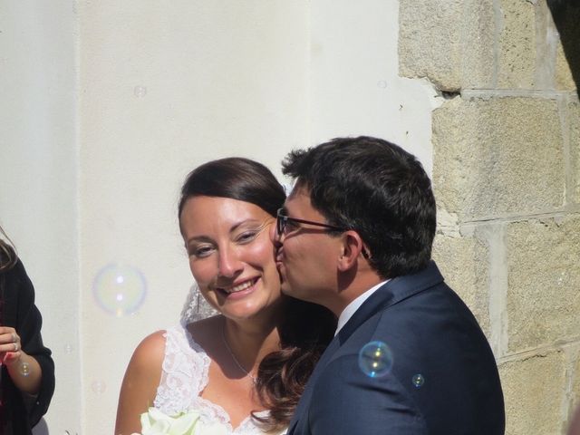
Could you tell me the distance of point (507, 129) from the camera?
6676 mm

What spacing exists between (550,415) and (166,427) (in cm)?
318

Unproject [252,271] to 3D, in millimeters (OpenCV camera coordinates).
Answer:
(-117, 167, 4937)

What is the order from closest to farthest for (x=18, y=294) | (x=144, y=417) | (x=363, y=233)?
(x=363, y=233)
(x=144, y=417)
(x=18, y=294)

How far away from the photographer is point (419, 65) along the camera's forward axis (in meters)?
6.71

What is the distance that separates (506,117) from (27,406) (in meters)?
2.40

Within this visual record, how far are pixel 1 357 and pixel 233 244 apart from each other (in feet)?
2.78

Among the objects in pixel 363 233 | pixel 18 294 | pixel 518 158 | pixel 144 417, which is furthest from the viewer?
pixel 518 158

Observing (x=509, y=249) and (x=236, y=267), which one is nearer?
(x=236, y=267)

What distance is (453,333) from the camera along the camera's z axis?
12.1 feet

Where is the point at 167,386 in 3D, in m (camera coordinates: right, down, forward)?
(-0.41, 0.56, 5.29)

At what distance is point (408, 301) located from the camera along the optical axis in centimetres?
371

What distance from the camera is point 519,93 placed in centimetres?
676

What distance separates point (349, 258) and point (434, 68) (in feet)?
9.37

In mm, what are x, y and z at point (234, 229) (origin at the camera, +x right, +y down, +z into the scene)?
(-175, 38, 4992)

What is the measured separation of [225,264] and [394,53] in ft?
7.49

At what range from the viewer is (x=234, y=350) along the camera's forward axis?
542 cm

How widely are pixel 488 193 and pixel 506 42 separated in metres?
0.64

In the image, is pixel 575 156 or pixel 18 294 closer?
pixel 18 294

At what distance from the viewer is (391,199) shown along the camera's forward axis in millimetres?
3809

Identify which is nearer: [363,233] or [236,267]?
[363,233]

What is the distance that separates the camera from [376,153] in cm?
393

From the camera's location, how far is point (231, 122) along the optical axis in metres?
7.31
